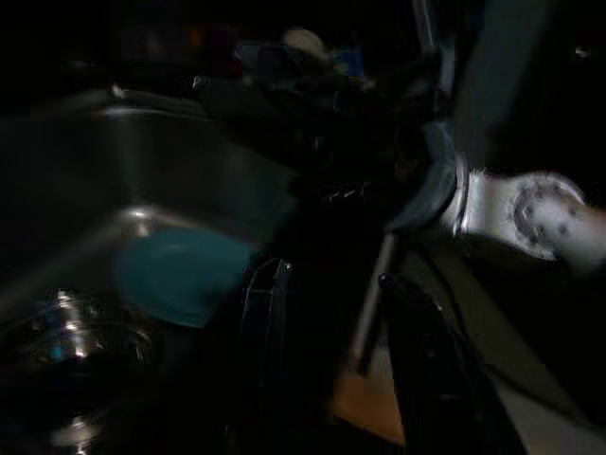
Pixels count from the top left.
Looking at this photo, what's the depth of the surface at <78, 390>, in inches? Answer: 14.0 in
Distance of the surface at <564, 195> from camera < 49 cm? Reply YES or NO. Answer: YES
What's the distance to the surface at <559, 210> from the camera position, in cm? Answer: 22.1 cm
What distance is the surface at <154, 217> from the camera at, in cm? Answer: 59.5 cm
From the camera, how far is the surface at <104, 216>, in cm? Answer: 55.7 cm
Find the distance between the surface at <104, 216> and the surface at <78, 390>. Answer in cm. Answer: 27.4 cm
